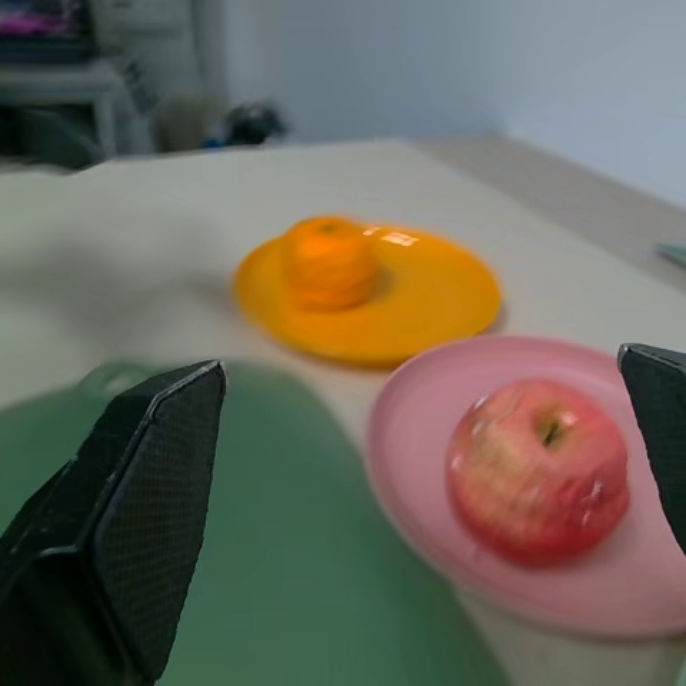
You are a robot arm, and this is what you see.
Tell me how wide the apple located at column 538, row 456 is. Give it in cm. Around 7.8cm, I'd say.
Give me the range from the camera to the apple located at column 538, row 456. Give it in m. The camera is 0.237m from the apple located at column 538, row 456.
